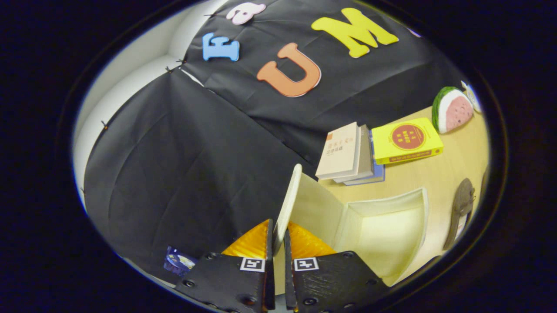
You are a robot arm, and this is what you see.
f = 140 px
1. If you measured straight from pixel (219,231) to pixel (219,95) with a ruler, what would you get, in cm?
110.7 centimeters.
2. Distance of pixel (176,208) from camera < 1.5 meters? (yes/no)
Yes.
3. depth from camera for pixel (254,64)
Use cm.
64.8 centimeters.
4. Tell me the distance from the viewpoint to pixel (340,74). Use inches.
21.0 inches.
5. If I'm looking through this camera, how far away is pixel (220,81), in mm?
796 millimeters.
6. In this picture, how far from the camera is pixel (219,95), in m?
0.886 meters.
